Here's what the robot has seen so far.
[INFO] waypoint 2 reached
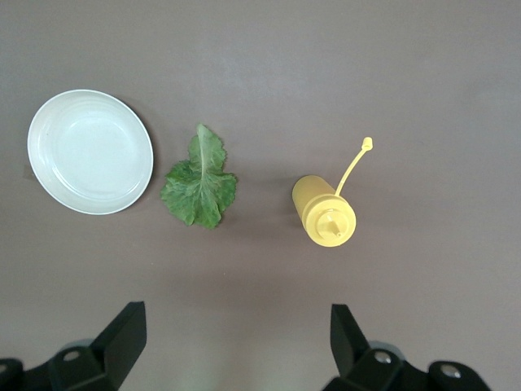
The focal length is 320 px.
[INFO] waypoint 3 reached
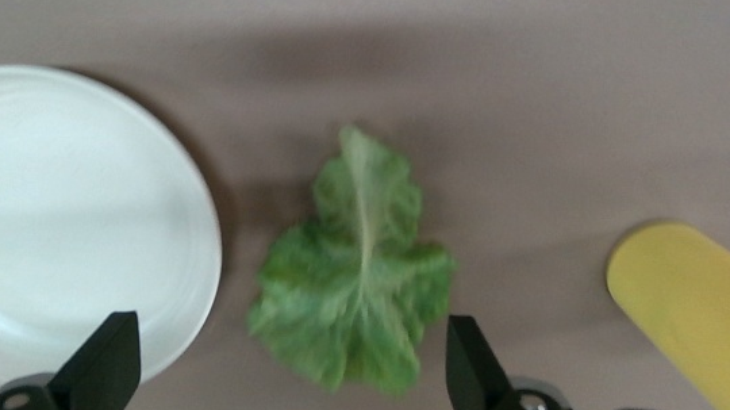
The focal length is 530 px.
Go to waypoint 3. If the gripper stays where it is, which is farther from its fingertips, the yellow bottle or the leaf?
yellow bottle
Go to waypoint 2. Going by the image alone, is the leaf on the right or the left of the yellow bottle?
left
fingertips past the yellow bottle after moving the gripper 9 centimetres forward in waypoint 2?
no
